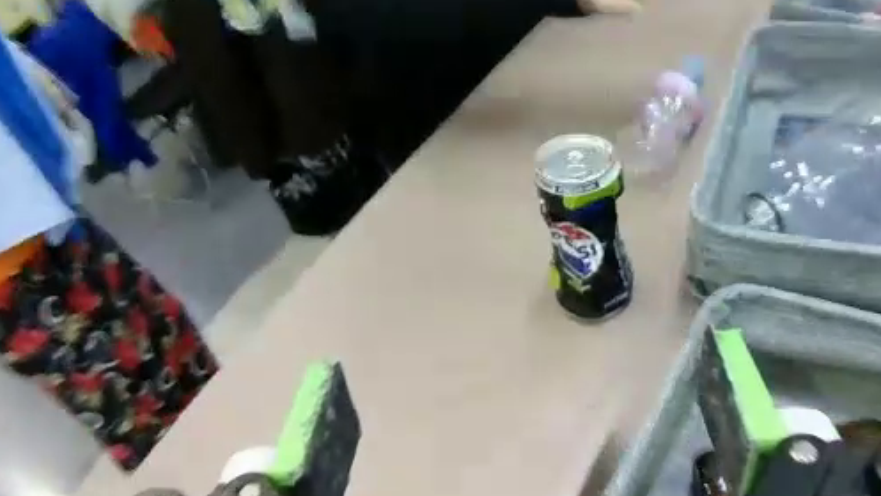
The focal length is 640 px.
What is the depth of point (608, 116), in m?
0.66
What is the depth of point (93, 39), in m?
1.84
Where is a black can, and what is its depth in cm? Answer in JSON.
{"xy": [580, 178], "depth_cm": 39.6}
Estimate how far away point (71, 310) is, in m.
0.67
